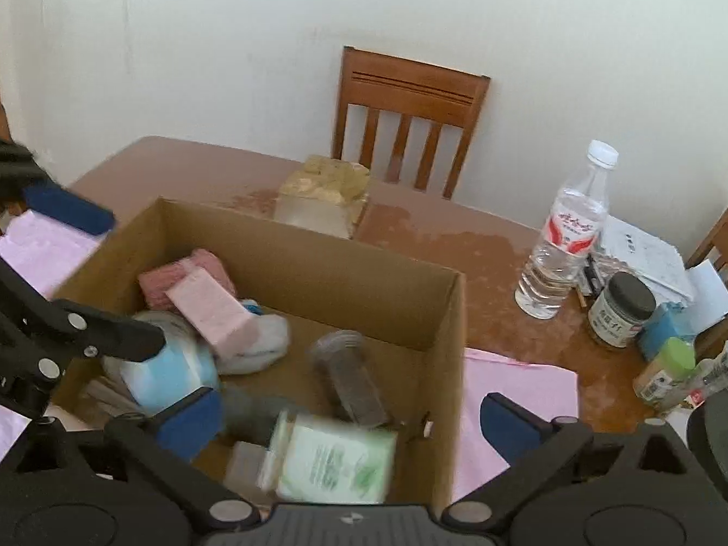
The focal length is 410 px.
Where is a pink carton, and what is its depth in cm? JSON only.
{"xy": [208, 308], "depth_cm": 30.4}
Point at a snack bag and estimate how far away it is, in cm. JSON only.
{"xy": [325, 197], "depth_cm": 46.8}
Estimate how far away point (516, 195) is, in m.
1.101
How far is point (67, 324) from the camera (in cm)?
10.4
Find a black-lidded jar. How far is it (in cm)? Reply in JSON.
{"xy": [621, 311], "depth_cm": 40.3}
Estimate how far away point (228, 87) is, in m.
1.091
